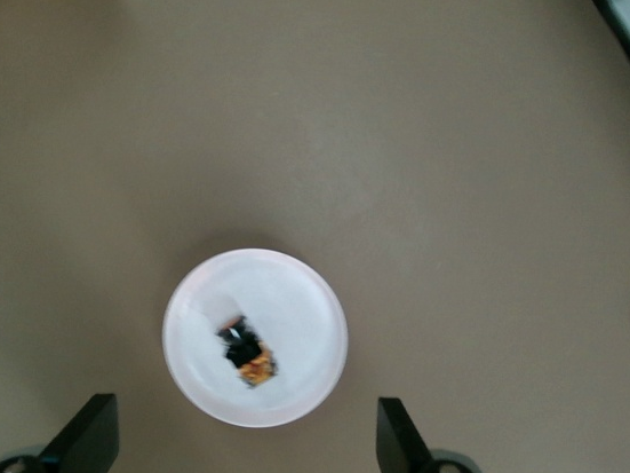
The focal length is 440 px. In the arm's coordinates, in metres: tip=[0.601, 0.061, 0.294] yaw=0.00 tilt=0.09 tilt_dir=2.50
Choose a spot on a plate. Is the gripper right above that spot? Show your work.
Plate: at (294, 313)
Going straight down, the gripper lands at: (286, 287)
Gap right in the picture ≈ 0.008 m
Gap up in the picture ≈ -0.026 m
Picture right, in the arm's axes = (cos(yaw), sin(yaw)) = (cos(0.00), sin(0.00)) = (1.000, 0.000)
Picture up, in the arm's axes = (-sin(yaw), cos(yaw)) = (0.000, 1.000)
Move = gap right × picture right + gap up × picture up = 0.008 × (1.000, 0.000) + (-0.026) × (0.000, 1.000) = (0.008, -0.026) m
New position = tip + move = (0.601, 0.061) + (0.008, -0.026) = (0.609, 0.035) m
Length of the move = √(0.008² + (-0.026)²) = 0.027 m
Lined up (within 0.02 m)? 0.027 ≥ 0.02, so no
